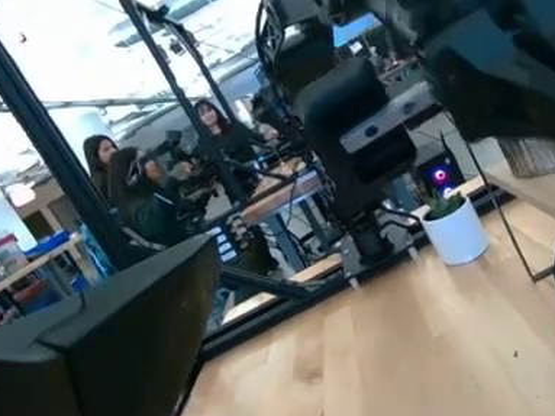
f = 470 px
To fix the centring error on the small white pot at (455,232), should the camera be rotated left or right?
right
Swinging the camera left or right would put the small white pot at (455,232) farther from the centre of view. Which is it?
left
